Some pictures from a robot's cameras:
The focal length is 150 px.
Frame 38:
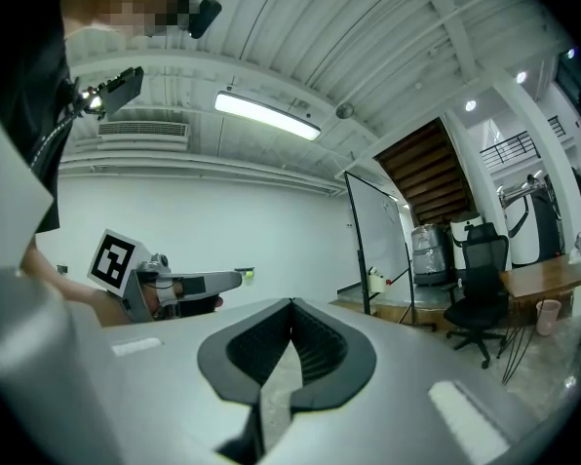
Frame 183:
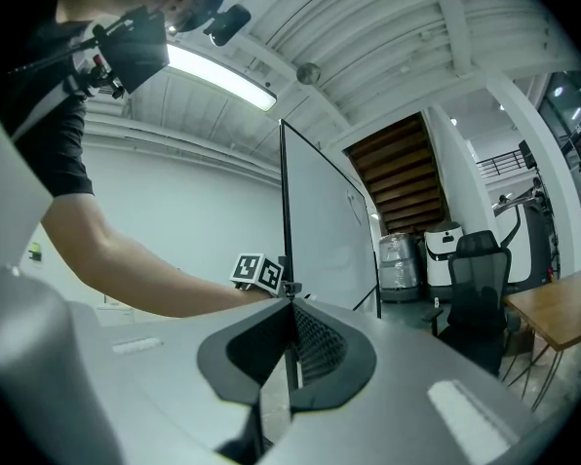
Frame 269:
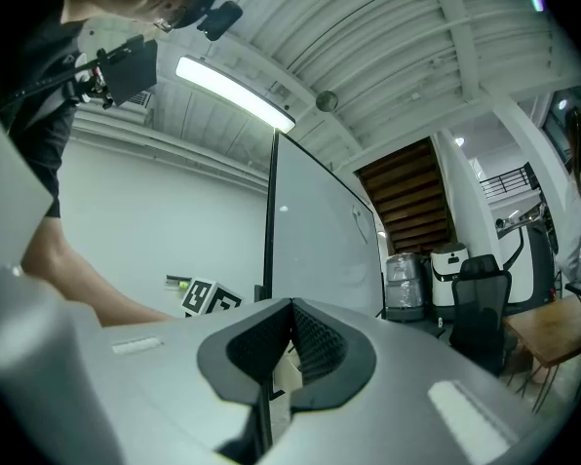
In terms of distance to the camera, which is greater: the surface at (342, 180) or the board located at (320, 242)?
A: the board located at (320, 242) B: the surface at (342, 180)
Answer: B
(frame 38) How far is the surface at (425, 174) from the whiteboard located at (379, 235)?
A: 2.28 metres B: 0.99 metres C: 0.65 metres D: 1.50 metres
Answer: A
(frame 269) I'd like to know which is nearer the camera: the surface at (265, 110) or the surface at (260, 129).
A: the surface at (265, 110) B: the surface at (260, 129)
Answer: A
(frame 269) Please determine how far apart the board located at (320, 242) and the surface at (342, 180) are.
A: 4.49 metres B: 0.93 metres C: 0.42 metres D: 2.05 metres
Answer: D
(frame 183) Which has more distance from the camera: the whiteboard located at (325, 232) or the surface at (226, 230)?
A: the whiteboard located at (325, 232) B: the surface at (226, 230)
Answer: B
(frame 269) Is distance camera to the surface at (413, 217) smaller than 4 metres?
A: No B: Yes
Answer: B
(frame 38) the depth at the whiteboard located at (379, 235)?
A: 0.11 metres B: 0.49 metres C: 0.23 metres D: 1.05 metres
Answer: D
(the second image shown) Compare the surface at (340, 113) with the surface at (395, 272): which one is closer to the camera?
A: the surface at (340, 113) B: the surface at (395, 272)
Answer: A
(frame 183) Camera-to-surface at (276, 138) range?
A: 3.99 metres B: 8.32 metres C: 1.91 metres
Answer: C
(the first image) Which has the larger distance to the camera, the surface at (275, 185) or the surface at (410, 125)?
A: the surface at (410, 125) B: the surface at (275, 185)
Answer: B
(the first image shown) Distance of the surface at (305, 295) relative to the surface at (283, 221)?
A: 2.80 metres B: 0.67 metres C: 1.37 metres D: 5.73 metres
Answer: C
